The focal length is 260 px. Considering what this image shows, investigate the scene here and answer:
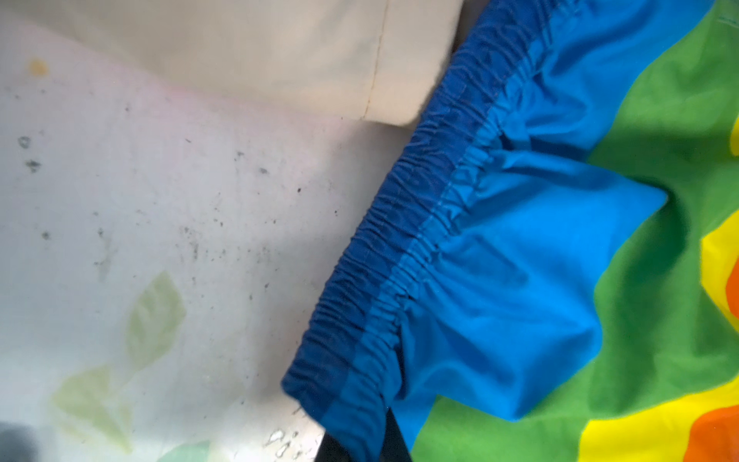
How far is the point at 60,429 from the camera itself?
8.7cm

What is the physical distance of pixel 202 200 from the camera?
0.090 m

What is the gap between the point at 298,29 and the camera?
77 millimetres

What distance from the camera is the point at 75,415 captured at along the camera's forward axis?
87mm

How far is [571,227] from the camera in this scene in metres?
0.094

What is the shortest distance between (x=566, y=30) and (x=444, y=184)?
6.0 cm

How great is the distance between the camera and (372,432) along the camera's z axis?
0.070 metres

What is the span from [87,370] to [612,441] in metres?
0.214

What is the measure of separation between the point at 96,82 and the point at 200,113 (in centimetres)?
2.9

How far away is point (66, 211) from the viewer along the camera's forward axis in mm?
82

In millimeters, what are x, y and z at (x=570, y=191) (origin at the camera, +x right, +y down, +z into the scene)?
(75, -20, 92)

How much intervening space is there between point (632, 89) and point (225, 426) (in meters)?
0.197

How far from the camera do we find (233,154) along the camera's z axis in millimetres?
90

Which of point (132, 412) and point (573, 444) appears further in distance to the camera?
point (573, 444)

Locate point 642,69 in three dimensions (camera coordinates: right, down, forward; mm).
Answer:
(106, -64, 98)

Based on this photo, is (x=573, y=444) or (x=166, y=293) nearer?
(x=166, y=293)
